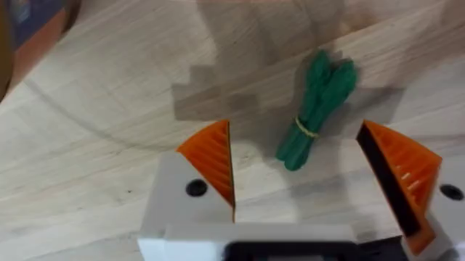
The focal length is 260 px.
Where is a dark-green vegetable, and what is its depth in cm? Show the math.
Pixel: (317, 109)
Opposite edges: (296, 169), (337, 62)
Size in pixels = sqrt((337 - 296)**2 + (169 - 62)**2) = 115 px
Real size ~ 10.2 cm
Distance = focal length * real size / size in pixels = 260 * 10.2 / 115 = 23.1 cm
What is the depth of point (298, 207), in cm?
29.2
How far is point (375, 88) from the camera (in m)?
0.214
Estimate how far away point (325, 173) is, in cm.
26.5
